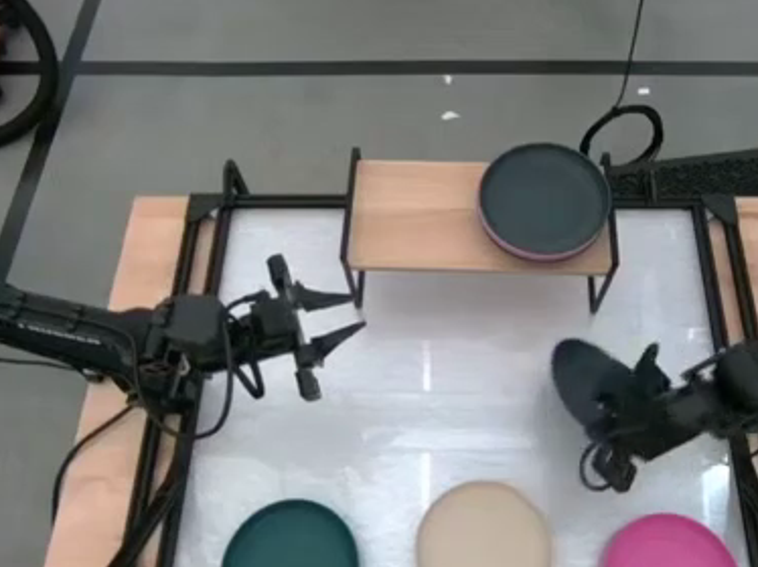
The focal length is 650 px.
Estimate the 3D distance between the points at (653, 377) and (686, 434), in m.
0.174
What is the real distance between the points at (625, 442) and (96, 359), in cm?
69.7
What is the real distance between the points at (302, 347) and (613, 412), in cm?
37.4
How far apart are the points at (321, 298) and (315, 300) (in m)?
0.008
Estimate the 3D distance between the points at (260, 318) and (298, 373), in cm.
8.2
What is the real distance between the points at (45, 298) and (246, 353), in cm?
23.5
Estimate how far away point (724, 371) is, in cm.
67.3
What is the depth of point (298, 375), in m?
0.760
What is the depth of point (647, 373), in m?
0.828
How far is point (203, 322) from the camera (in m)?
0.690
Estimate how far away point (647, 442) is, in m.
0.674
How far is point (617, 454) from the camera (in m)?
0.749
